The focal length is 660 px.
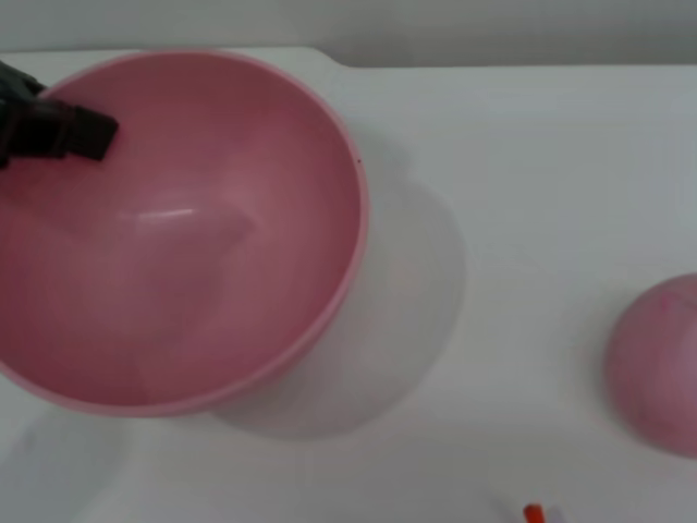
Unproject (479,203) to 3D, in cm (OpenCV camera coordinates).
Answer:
(6.3, -3.0, 33.6)

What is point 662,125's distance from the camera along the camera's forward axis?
332 mm

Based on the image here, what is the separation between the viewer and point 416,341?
29.5 centimetres

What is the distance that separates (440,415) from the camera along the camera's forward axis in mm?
269

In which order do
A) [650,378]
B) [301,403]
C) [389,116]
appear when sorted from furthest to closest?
[389,116] → [301,403] → [650,378]

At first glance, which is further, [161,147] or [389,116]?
[389,116]

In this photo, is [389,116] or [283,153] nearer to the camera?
[283,153]

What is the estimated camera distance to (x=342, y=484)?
26.3 cm

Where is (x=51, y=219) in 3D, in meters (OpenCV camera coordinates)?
(-0.127, -0.018, 0.277)

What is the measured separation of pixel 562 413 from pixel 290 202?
14.4 cm

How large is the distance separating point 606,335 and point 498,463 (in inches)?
2.74

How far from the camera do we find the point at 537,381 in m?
0.27

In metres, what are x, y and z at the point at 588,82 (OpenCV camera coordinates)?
(0.129, -0.100, 0.369)

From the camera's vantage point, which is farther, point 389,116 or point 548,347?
point 389,116

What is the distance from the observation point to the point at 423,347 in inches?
11.50

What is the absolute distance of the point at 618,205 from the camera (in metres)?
0.31

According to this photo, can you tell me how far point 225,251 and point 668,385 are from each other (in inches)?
7.39

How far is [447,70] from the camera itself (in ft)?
1.37

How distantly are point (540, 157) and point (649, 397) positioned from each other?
0.511 ft

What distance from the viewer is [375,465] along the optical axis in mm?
264

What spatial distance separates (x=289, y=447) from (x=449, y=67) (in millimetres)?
282

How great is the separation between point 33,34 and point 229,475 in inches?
19.42

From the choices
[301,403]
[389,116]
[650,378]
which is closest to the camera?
[650,378]
